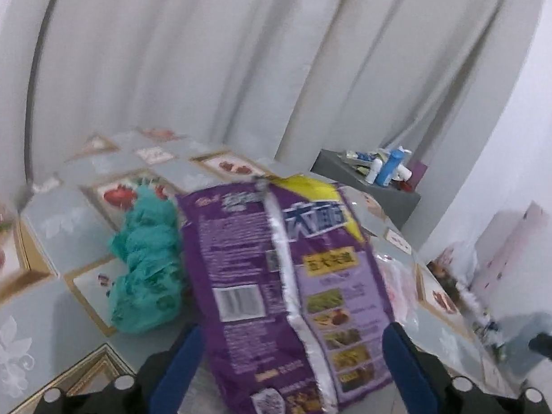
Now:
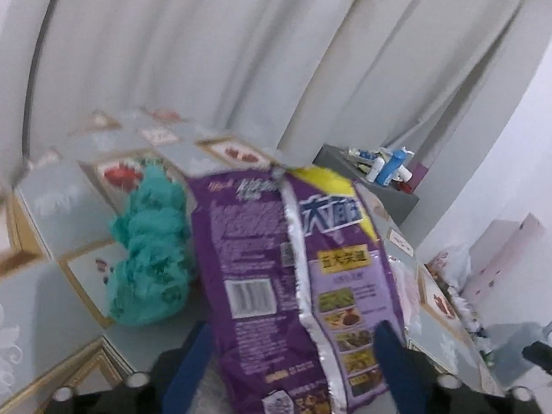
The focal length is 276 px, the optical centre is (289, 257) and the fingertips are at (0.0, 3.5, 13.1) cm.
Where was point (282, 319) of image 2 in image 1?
[270, 321]
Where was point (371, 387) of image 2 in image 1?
[361, 383]
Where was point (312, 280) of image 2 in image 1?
[299, 283]
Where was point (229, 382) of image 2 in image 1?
[221, 381]
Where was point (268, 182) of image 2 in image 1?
[252, 194]
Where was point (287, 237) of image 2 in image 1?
[272, 245]
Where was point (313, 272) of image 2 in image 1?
[300, 276]
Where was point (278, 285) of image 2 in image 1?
[266, 290]
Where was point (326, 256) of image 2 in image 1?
[312, 259]
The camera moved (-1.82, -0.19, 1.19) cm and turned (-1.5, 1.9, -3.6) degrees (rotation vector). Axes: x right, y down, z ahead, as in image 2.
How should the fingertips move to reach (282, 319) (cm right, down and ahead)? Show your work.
In image 1: (270, 321)
Lens distortion: small
With the camera's turn undone = (270, 321) rotated by (1.5, -1.9, 3.6) degrees = (257, 312)
Shift in x = 257 - 282 = -25 px
Pixels from centre = 257 - 289 = -32 px
Depth = (focal length * move right - pixels from centre * move ahead) / shift = (276 * (-1.82) - (-32) * 1.19) / (-25) = (-502.32 - (-38.08)) / (-25) = -464.24 / (-25) = 18.6 cm
Right of the camera = (x - centre x) * depth / focal length = (282 - 289) * 18.6 / 276 = -0.5 cm
Down from the camera = (y - centre y) * depth / focal length = (319 - 257) * 18.6 / 276 = 4.2 cm
From the fingertips = (right, down, depth) - fingertips = (-0.5, 4.2, 18.6) - (0.0, 3.5, 13.1) = (-0.5, 0.7, 5.5) cm
Between the fingers? no
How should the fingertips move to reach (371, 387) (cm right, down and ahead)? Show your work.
In image 1: (361, 383)
Lens distortion: too large to triangulate
Depth by eye ≈ 18.4 cm
Right of the camera ≈ 6.1 cm
Down from the camera ≈ 9.7 cm
From the fingertips = (right, down, depth) - fingertips = (6.1, 9.7, 18.4) - (0.0, 3.5, 13.1) = (6.1, 6.2, 5.3) cm
Between the fingers? no
